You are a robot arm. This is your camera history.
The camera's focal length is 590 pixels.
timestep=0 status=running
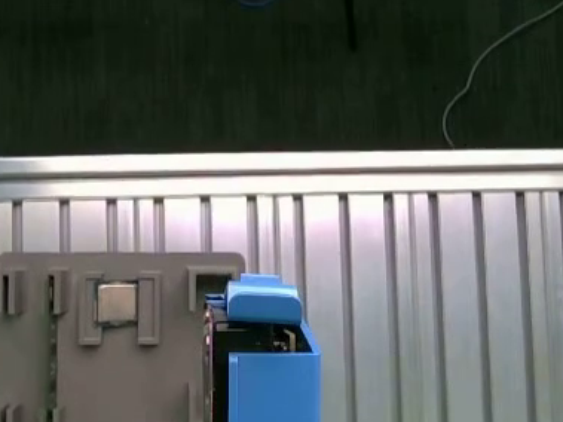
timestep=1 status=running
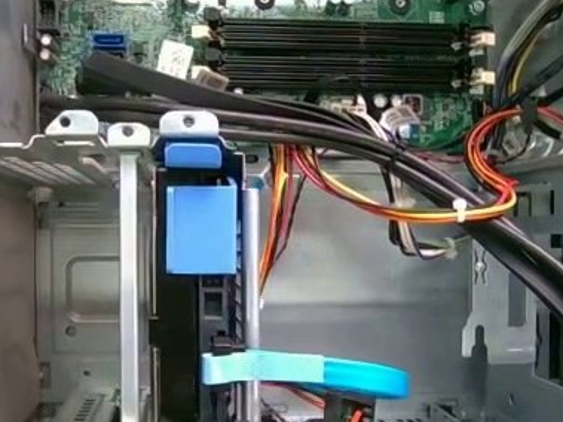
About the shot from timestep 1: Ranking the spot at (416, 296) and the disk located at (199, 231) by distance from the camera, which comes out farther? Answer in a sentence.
Measured from the camera, the farther of the spot at (416, 296) and the disk located at (199, 231) is the spot at (416, 296).
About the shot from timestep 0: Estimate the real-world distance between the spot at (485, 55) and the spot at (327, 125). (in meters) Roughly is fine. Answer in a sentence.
The spot at (485, 55) and the spot at (327, 125) are 0.4 metres apart.
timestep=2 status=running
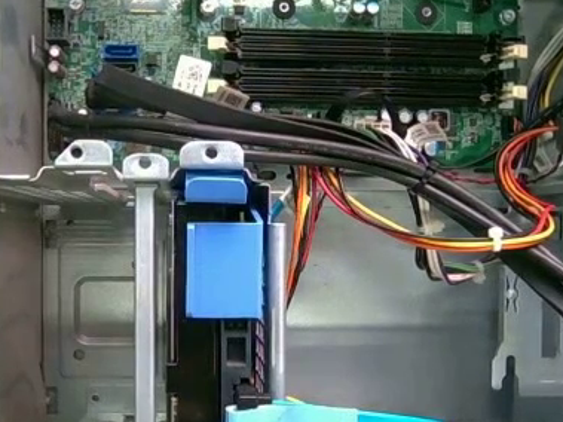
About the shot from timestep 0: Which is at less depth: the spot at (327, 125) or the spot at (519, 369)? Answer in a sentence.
Measured from the camera, the closer of the spot at (327, 125) and the spot at (519, 369) is the spot at (519, 369).
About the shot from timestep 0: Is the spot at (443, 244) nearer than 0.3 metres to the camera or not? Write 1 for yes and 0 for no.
0
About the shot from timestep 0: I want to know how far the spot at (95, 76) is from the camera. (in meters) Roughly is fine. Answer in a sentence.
The spot at (95, 76) sits 1.3 metres from the camera.
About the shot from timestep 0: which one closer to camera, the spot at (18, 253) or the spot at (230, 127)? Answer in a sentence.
In the depth comparison of the spot at (18, 253) and the spot at (230, 127), the closer one is the spot at (18, 253).
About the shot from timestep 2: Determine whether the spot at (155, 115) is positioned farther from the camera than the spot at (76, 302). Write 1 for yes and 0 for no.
0
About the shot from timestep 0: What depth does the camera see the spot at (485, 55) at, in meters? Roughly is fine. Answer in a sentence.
The range from the camera to the spot at (485, 55) is 1.5 metres.
